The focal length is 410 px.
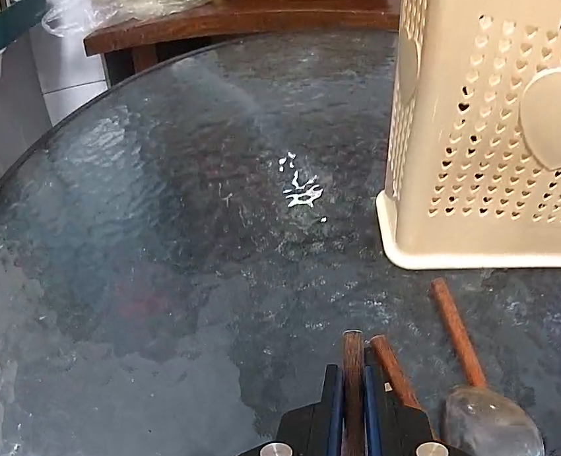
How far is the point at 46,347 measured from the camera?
0.607 feet

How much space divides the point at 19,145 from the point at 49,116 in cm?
13.2

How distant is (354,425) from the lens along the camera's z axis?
0.11m

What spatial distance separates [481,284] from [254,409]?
13.4 cm

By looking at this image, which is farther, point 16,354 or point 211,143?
point 211,143

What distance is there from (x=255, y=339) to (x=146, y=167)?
6.70 inches

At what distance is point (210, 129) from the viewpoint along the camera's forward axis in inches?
12.66

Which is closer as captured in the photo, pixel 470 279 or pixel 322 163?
pixel 470 279

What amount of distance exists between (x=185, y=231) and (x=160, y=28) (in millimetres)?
537

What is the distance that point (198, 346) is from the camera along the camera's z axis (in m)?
0.18

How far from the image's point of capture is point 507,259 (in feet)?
0.65

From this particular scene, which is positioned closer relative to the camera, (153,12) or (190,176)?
(190,176)

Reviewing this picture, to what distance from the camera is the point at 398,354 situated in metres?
0.17

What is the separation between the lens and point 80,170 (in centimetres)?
29.8

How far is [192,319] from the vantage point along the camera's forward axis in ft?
0.64

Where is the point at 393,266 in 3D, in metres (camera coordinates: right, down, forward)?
(0.059, 0.020, 0.208)

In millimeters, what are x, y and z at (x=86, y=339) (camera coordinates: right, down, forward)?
(-103, 54, 188)

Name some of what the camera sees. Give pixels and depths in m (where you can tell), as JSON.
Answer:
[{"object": "round glass table", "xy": [126, 256]}, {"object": "cream perforated holder", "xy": [522, 144], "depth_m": 0.145}]
